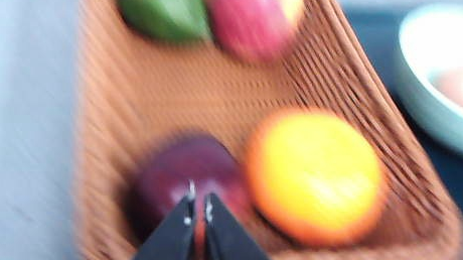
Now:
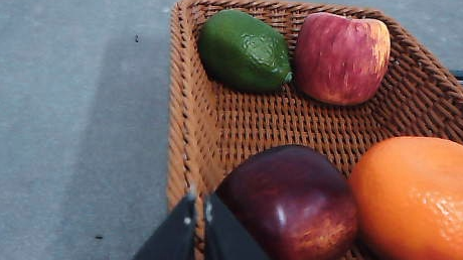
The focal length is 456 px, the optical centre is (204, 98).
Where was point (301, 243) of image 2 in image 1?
hidden
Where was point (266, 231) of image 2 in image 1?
hidden
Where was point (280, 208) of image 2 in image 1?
hidden
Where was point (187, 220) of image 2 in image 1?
on the gripper
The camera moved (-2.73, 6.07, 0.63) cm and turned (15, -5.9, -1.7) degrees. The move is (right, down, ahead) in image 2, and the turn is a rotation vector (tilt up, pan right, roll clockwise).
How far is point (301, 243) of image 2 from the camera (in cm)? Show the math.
Same point in image 1: hidden, so can't triangulate
Depth ≈ 19.5 cm
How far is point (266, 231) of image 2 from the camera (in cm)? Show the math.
Same point in image 1: hidden, so can't triangulate
Depth ≈ 19.7 cm
